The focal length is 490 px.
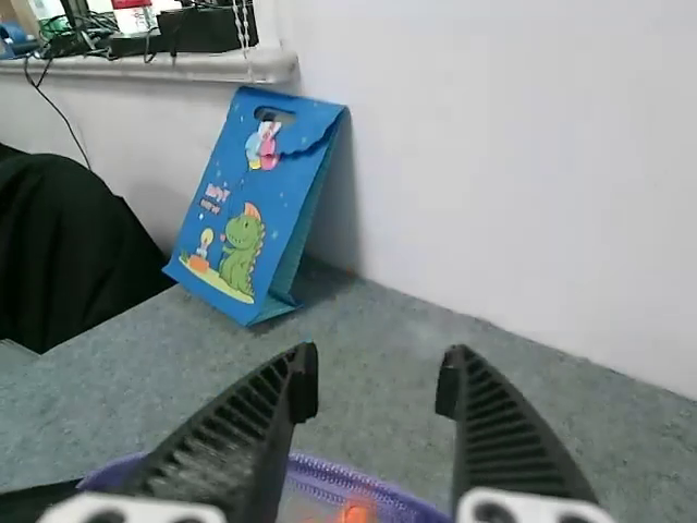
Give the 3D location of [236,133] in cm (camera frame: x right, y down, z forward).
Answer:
(-14.6, -15.4, 58.7)

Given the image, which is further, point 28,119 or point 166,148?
point 28,119

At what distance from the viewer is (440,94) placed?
430mm

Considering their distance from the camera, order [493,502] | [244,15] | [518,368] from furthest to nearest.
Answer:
[244,15], [518,368], [493,502]

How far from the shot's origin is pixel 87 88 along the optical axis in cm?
87.2

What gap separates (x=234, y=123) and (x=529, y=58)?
355mm

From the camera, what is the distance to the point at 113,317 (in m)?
0.636

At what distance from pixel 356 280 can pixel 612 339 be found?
0.943 ft

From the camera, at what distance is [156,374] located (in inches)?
19.51

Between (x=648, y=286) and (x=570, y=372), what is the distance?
104 millimetres

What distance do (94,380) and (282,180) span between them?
0.280 metres

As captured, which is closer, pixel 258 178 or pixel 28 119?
pixel 258 178

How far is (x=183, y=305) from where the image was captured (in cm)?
59.7

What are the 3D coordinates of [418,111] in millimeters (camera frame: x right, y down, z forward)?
(55, -138, 452)

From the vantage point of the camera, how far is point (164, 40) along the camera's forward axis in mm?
652

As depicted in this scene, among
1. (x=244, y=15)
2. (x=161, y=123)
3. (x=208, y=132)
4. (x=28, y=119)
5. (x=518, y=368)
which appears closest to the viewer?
(x=518, y=368)

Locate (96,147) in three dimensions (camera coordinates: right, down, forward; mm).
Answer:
(-510, -222, 957)

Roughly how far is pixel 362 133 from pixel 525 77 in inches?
7.10

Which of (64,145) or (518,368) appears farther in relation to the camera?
(64,145)

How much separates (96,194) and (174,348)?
293mm

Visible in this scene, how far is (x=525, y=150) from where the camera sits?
1.320ft

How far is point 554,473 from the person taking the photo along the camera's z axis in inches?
3.20

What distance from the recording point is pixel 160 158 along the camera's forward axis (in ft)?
2.649
